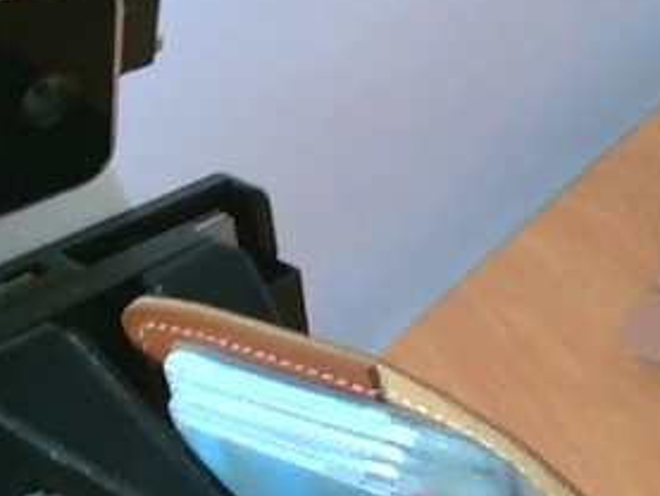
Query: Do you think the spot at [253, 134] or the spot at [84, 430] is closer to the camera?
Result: The spot at [84, 430].
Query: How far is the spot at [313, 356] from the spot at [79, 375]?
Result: 4.6 centimetres.
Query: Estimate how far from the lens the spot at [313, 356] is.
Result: 12.6 centimetres.
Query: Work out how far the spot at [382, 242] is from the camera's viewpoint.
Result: 72.0 centimetres.
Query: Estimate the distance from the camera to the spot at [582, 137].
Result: 73.2 centimetres.
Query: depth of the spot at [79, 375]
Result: 15.2 centimetres.
